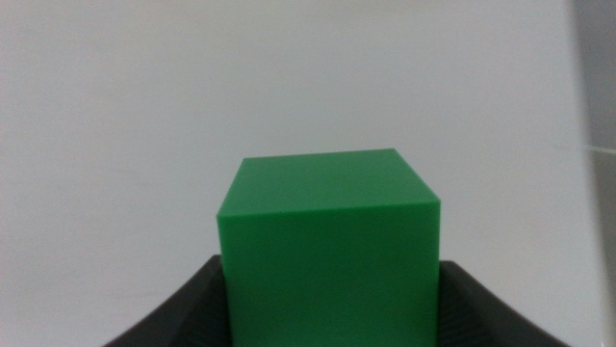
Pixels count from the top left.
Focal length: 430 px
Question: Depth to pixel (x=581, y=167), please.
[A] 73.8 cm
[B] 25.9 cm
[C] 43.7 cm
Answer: B

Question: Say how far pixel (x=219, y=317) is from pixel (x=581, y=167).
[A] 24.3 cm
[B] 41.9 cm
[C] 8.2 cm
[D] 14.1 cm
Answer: A

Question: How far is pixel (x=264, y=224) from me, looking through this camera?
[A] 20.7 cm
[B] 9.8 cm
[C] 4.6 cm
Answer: B

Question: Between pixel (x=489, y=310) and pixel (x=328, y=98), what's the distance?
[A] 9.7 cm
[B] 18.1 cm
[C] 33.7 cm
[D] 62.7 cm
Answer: B

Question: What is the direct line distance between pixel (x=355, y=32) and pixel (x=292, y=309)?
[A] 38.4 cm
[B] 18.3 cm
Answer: B

